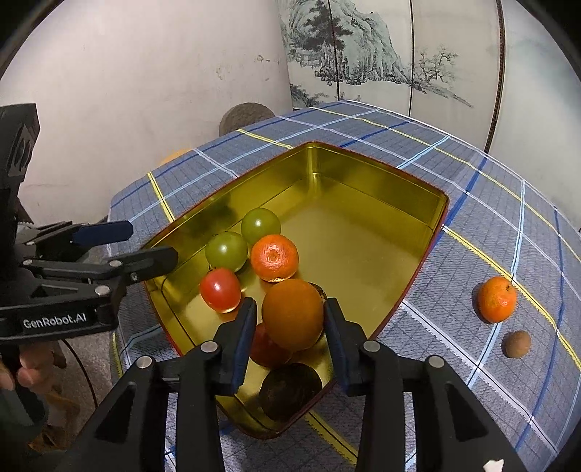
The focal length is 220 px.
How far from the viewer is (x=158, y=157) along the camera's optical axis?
128.6 cm

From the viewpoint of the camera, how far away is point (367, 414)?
0.048 meters

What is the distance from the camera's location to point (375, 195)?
23.5 cm

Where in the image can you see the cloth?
[490, 203]

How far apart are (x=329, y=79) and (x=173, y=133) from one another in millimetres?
1092

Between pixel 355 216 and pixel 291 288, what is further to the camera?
pixel 355 216

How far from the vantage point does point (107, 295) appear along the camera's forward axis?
0.068 meters

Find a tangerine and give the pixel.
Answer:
[496,298]

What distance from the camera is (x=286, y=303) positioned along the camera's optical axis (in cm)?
10.0

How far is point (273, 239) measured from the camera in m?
0.174

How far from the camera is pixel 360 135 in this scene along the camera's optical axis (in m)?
0.364

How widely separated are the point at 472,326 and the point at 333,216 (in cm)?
17.5

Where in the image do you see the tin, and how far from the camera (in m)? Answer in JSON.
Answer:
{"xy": [381, 174], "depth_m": 0.211}

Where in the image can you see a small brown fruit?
[516, 343]

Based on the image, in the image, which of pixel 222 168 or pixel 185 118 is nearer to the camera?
pixel 222 168

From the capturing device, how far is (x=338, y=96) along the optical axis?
1144 millimetres

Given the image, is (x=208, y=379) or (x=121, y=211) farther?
(x=121, y=211)

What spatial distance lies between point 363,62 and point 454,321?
4.236 ft

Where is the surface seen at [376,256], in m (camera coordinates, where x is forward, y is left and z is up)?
(0.190, -0.079, -0.008)

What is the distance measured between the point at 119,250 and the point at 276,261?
228 mm

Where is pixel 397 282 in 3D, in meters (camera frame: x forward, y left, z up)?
(0.170, -0.091, -0.030)

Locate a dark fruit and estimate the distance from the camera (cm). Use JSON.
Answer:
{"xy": [291, 390], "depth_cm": 10.4}
